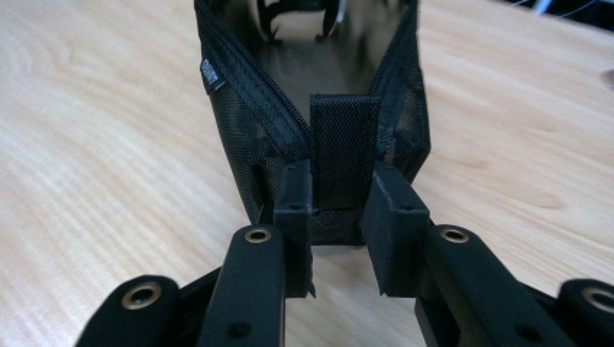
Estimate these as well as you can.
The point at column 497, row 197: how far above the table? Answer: 0 mm
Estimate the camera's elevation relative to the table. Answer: 138 mm
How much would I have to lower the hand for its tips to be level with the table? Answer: 48 mm
